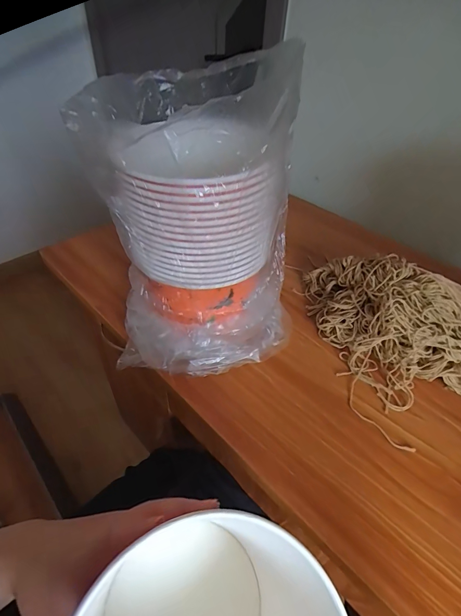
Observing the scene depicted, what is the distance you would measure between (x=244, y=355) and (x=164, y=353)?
0.103m

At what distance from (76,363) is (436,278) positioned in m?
1.907

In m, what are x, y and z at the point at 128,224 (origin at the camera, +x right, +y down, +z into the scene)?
(-0.101, -0.083, 0.331)

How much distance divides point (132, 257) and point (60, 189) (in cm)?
32.8

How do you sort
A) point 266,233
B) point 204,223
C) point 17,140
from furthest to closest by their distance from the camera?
point 17,140
point 266,233
point 204,223

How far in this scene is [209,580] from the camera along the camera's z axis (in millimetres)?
287

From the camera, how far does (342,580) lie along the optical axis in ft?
1.314

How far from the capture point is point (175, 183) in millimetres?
279

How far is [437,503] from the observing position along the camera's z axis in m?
0.341

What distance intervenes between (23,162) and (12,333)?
1535 mm

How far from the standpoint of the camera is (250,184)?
0.956 ft

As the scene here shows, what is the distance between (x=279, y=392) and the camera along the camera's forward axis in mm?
422

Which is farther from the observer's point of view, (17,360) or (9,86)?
(17,360)

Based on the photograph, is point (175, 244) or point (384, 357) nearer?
point (175, 244)

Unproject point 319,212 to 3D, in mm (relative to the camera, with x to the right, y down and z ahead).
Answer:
(208, -222, 779)

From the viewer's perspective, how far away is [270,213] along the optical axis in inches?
12.78

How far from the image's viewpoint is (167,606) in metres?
0.274

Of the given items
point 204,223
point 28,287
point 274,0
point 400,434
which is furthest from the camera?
point 28,287

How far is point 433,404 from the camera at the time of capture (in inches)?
16.36

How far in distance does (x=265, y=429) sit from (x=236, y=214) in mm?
246

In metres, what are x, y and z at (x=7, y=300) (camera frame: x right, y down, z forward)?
(-1.121, -0.035, 1.681)

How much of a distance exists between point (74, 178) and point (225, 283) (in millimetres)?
341

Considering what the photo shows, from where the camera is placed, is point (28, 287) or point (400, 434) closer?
point (400, 434)
